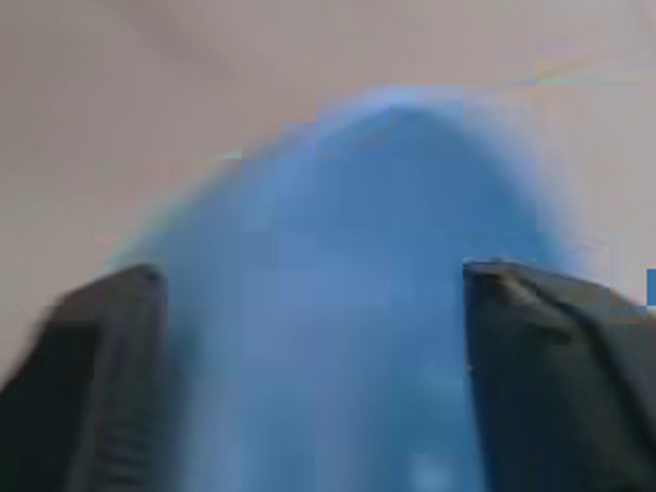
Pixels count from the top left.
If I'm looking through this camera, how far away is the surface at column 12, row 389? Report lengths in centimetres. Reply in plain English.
About 7.0 centimetres from the camera.
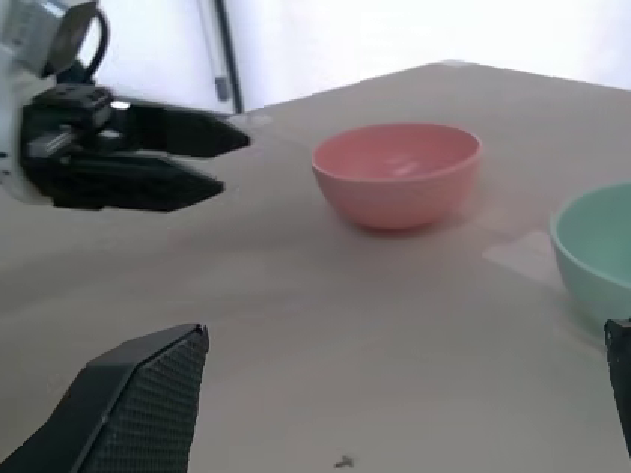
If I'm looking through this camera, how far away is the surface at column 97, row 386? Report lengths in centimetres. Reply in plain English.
About 7.3 centimetres from the camera.
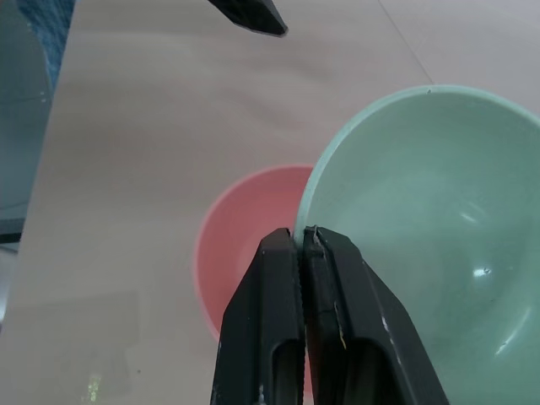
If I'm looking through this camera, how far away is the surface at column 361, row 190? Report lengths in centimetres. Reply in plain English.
About 12.3 centimetres from the camera.
